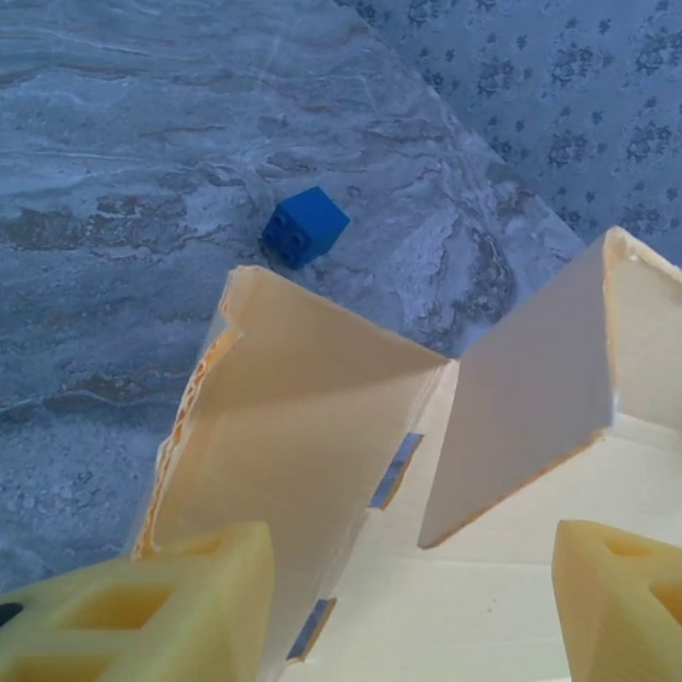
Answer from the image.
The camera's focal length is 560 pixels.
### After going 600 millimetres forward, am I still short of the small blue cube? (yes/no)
No

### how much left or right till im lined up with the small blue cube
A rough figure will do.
Left: 65 millimetres

